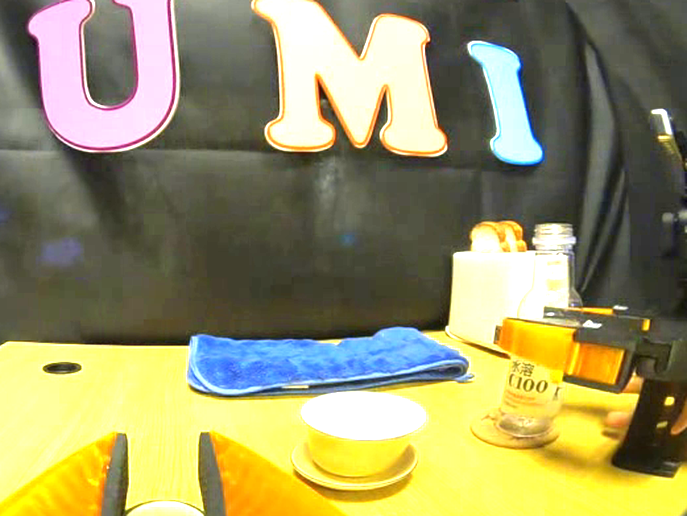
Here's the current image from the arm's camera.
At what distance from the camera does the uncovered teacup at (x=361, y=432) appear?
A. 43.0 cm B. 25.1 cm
B
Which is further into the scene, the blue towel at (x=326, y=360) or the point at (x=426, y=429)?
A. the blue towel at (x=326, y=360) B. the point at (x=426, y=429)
A
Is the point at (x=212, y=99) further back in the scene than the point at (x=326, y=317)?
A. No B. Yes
A
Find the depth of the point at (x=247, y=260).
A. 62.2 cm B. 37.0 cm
A
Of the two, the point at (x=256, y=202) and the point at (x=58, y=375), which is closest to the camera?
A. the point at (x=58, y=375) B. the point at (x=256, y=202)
A
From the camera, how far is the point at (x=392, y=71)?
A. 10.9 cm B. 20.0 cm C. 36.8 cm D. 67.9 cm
D
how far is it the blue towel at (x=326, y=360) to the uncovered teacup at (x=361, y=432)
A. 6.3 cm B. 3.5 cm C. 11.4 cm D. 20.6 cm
D
